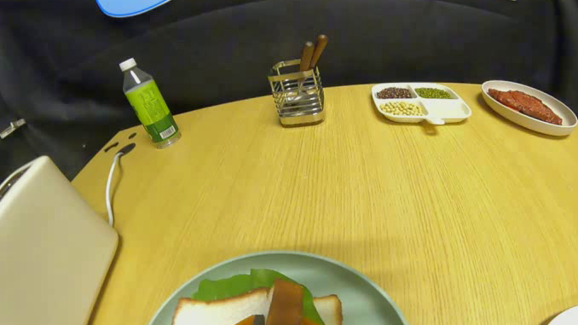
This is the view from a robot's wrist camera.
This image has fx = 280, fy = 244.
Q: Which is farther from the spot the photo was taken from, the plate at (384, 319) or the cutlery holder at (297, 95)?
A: The cutlery holder.
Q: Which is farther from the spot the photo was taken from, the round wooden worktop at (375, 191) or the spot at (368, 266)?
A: The round wooden worktop at (375, 191).
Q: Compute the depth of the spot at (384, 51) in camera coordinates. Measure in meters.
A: Approximately 0.568 m.
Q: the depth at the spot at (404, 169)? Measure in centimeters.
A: Approximately 31.4 cm.
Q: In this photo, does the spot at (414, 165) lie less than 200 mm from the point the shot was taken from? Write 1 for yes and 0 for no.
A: 0
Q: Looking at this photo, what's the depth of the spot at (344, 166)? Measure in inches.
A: Approximately 13.5 in.
